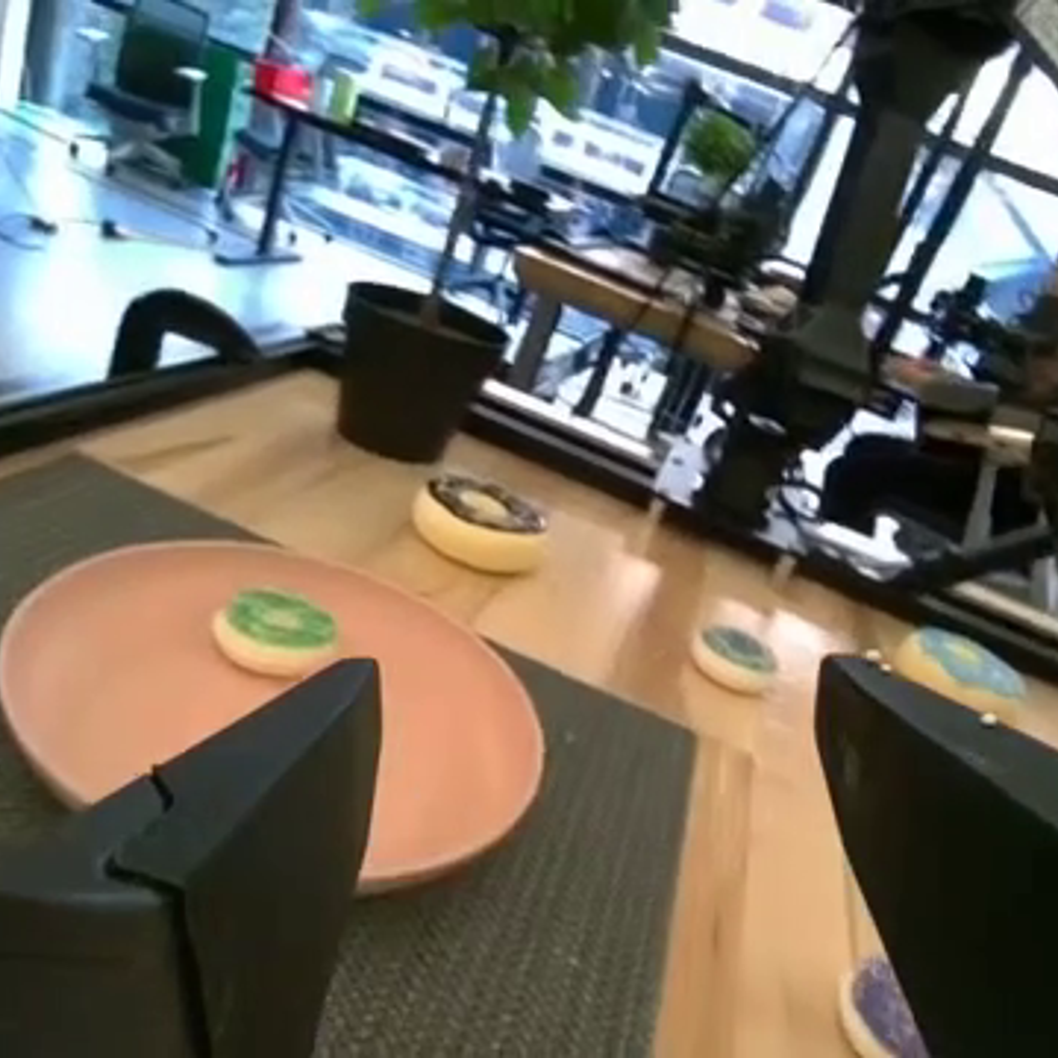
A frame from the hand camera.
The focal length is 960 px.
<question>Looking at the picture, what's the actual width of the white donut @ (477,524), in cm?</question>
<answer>8.1 cm</answer>
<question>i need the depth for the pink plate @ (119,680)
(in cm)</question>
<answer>34.2 cm</answer>
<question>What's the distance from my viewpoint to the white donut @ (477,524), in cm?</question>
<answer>54.5 cm</answer>
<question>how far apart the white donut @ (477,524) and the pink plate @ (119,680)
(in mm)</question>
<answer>243 mm</answer>
